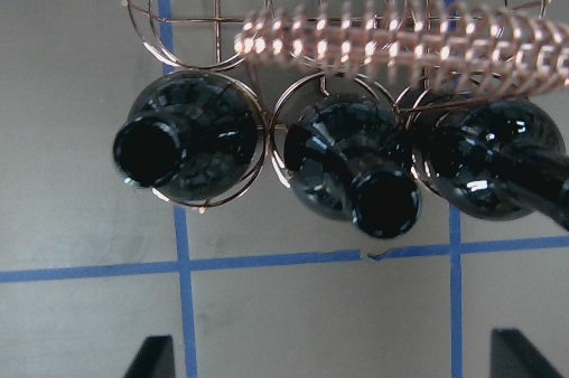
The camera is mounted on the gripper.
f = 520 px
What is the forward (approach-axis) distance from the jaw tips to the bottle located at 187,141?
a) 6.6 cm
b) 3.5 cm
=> b)
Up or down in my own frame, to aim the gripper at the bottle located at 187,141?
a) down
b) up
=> b)
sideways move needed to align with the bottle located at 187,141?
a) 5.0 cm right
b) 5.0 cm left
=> b)
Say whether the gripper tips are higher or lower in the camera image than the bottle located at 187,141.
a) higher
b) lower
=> b)
